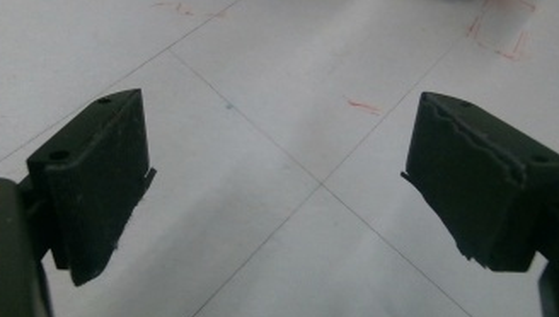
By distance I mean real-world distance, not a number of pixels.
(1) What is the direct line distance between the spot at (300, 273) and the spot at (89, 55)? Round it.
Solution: 13 centimetres
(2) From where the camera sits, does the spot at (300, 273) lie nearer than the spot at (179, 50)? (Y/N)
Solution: Y
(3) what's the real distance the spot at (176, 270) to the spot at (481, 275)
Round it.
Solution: 11 centimetres
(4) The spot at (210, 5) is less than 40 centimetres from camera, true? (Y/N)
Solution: Y
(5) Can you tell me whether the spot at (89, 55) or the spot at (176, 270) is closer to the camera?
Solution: the spot at (176, 270)
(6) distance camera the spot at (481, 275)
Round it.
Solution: 14 centimetres
